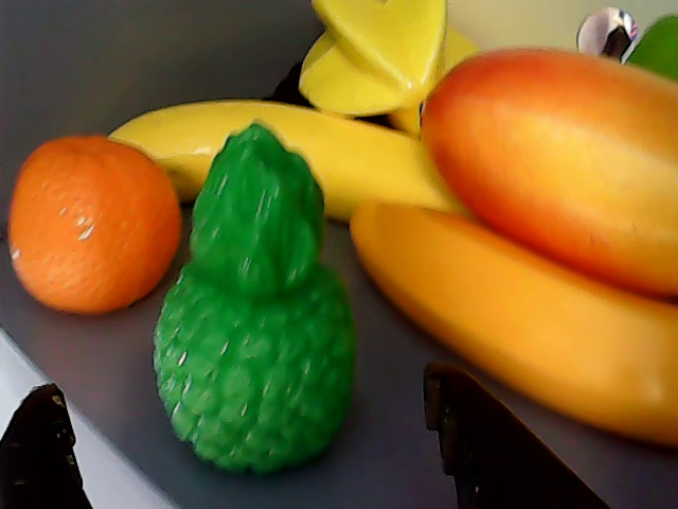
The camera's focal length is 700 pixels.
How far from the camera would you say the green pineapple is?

12.0 centimetres

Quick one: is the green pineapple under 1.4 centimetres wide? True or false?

false

